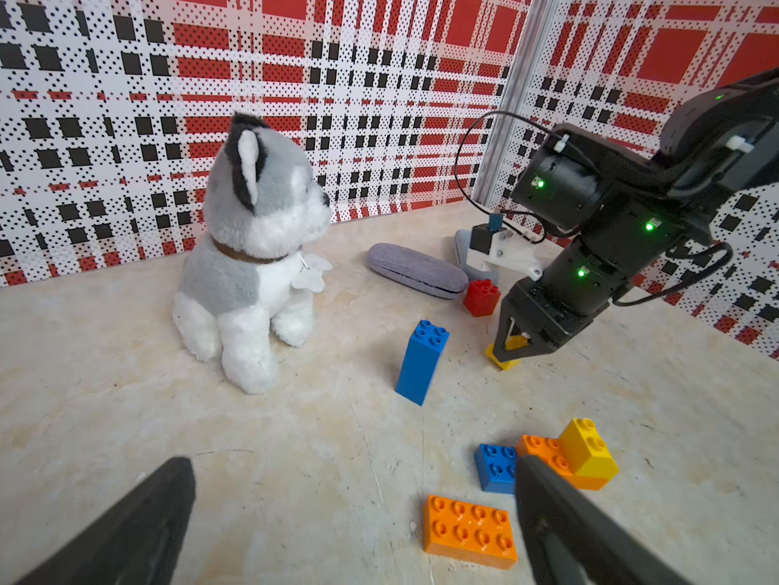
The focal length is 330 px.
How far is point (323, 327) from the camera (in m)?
0.43
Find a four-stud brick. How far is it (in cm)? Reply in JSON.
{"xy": [481, 298], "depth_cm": 46.9}
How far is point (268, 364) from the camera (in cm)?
33.6
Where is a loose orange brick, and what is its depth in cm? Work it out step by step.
Location: (470, 531)
Edge pixels: (423, 523), (514, 542)
Size in pixels = √((514 - 423)² + (542 - 523)²) = 93 px
Actual size ≈ 6.8 cm
Distance = focal length × actual size / size in pixels = 330 × 6.8 / 93 = 24.1 cm
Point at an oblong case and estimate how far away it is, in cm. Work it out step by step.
Location: (415, 270)
Edge pixels: (366, 253), (466, 288)
Size in pixels = √((466 - 366)² + (288 - 253)²) = 106 px
Actual size ≈ 15.7 cm
Distance = focal length × actual size / size in pixels = 330 × 15.7 / 106 = 48.9 cm
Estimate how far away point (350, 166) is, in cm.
67.2
